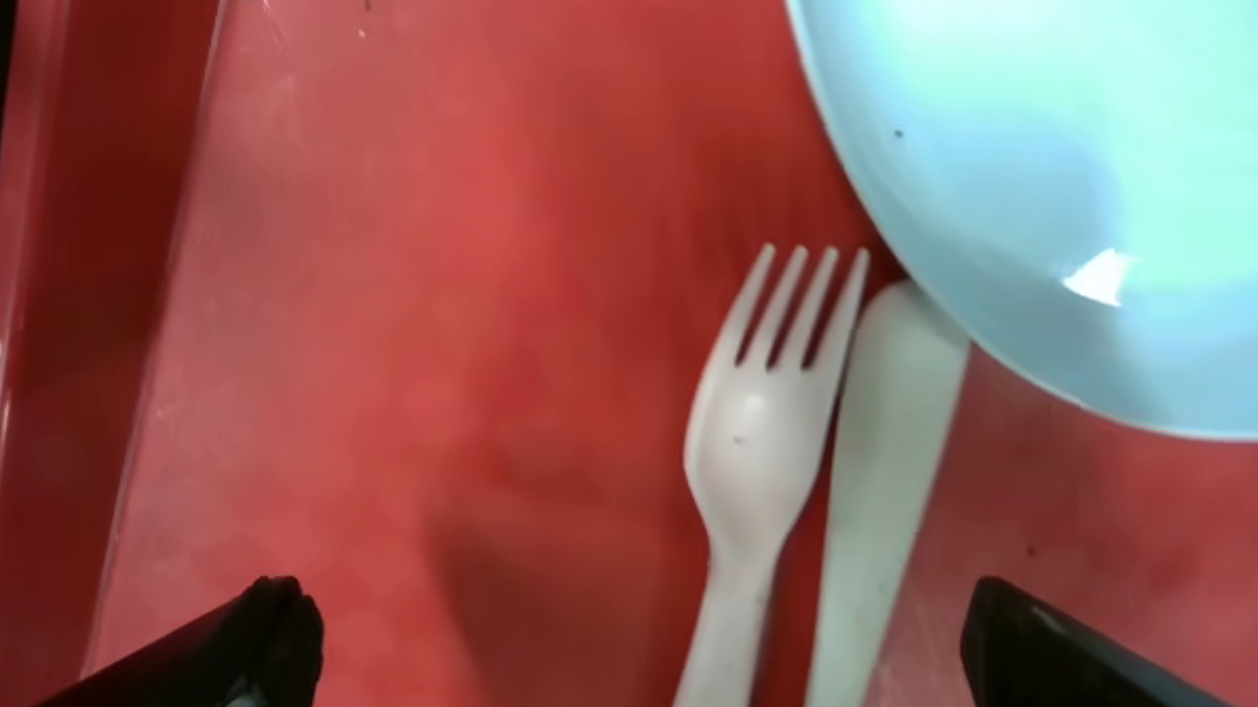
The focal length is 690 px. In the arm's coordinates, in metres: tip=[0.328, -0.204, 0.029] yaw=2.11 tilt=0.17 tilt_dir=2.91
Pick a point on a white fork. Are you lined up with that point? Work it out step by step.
White fork: at (758, 456)
Spot straight below the gripper: (614, 484)
Gap right in the picture ~ 0.026 m
Gap up in the picture ~ 0.008 m
Picture right, in the arm's axes = (cos(yaw), sin(yaw)) = (cos(2.11), sin(2.11)) = (-0.513, 0.858)
Picture up, in the arm's axes = (-sin(yaw), cos(yaw)) = (-0.858, -0.513)
Move = gap right * picture right + gap up * picture up = 0.026 * (-0.513, 0.858) + 0.008 * (-0.858, -0.513) = (-0.020, 0.018) m
Goal = tip + move = (0.328, -0.204) + (-0.020, 0.018) = (0.308, -0.186) m
Length of the move = sqrt((-0.020)**2 + 0.018**2) = 0.027 m
Lined up (within 0.02 m)? 0.027 >= 0.02, so no
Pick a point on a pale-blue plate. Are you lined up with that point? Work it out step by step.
Pale-blue plate: at (1064, 182)
Spot straight below the gripper: (614, 484)
Gap right in the picture ~ 0.078 m
Gap up in the picture ~ 0.056 m
Picture right, in the arm's axes = (cos(yaw), sin(yaw)) = (cos(2.11), sin(2.11)) = (-0.513, 0.858)
Picture up, in the arm's axes = (-sin(yaw), cos(yaw)) = (-0.858, -0.513)
Move = gap right * picture right + gap up * picture up = 0.078 * (-0.513, 0.858) + 0.056 * (-0.858, -0.513) = (-0.088, 0.038) m
Goal = tip + move = (0.328, -0.204) + (-0.088, 0.038) = (0.240, -0.166) m
Length of the move = sqrt((-0.088)**2 + 0.038**2) = 0.096 m
Lined up (within 0.02 m)? 0.096 >= 0.02, so no
